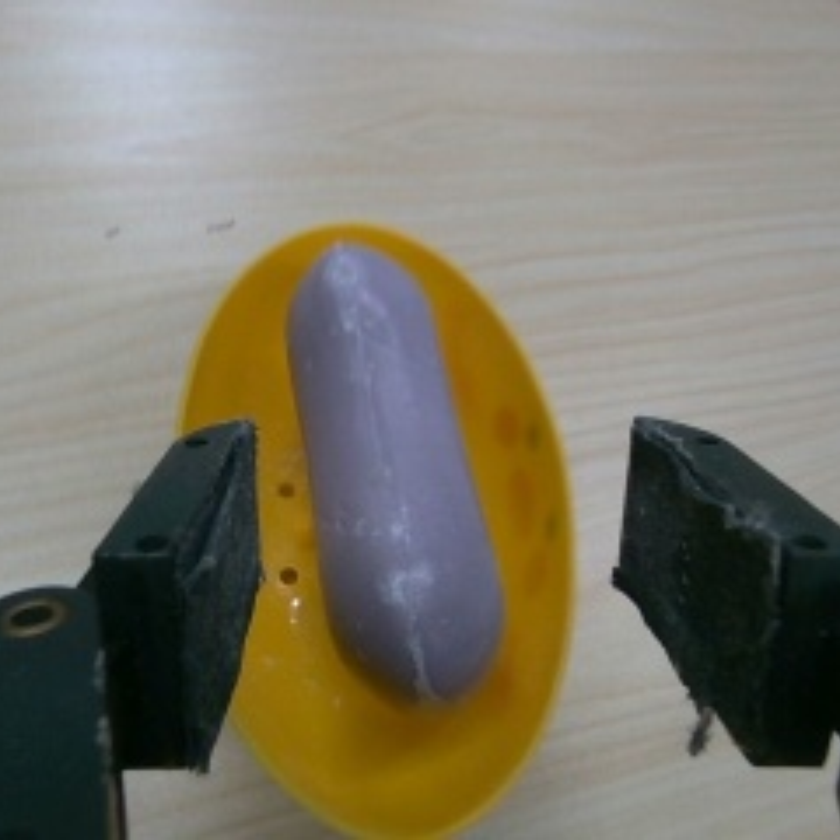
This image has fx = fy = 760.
Question: Is the breadth of the lilac soap bar smaller than 1.9 centimetres?
Answer: No

Question: Okay, and how long is the lilac soap bar (centimeters)? Round it.
Answer: 9 centimetres

Question: I'd like the distance from the camera to the yellow oval dish. In centimeters, please. Round it.
Answer: 16 centimetres

Question: How far does the lilac soap bar lie from the point of view of this shot (centimeters)? Round it.
Answer: 14 centimetres

